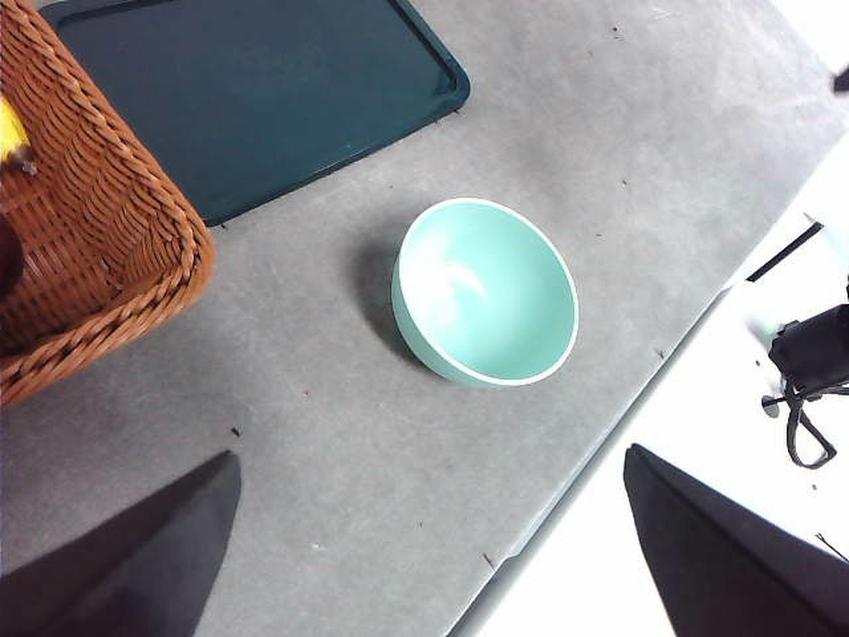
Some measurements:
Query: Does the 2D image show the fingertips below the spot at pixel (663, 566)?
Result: No.
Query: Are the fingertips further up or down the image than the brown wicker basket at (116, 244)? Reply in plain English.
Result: The fingertips are further down in the image.
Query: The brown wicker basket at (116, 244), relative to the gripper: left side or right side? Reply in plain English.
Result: Measured against the claw, the brown wicker basket at (116, 244) lies left.
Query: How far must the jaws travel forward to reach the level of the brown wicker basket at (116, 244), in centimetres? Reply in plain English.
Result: The fingertips would draw level with the brown wicker basket at (116, 244) after a forward move of 19.0 centimetres.
